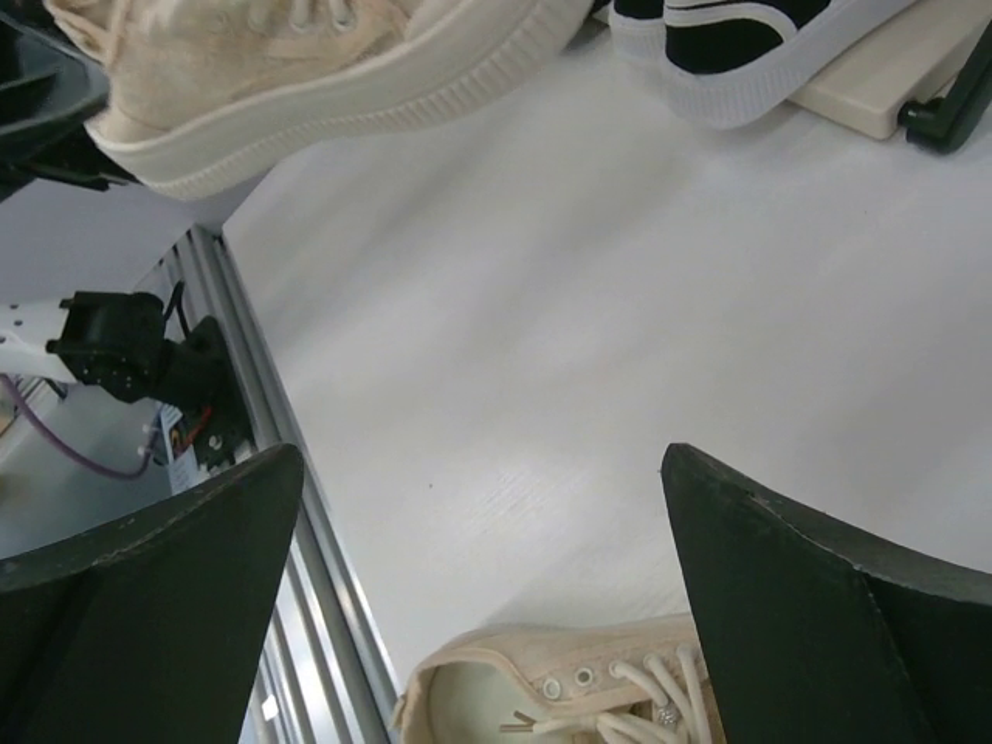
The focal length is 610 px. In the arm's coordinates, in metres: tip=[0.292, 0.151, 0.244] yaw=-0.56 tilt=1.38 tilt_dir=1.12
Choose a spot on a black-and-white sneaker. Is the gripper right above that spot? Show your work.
Black-and-white sneaker: at (738, 55)
Where the gripper would land: (697, 583)
Offset right in the picture: about 0.086 m
Offset up in the picture: about 0.273 m
Picture right, in the arm's axes = (cos(yaw), sin(yaw)) = (cos(-0.56), sin(-0.56)) = (0.847, -0.531)
Picture up, in the arm's axes = (-sin(yaw), cos(yaw)) = (0.531, 0.847)
Move = offset right * picture right + offset up * picture up = 0.086 * (0.847, -0.531) + 0.273 * (0.531, 0.847) = (0.218, 0.186) m
Target = tip + move = (0.292, 0.151) + (0.218, 0.186) = (0.510, 0.337) m
Distance to move = sqrt(0.218^2 + 0.186^2) = 0.287 m
Lined up (within 0.02 m)? 0.287 >= 0.02, so no
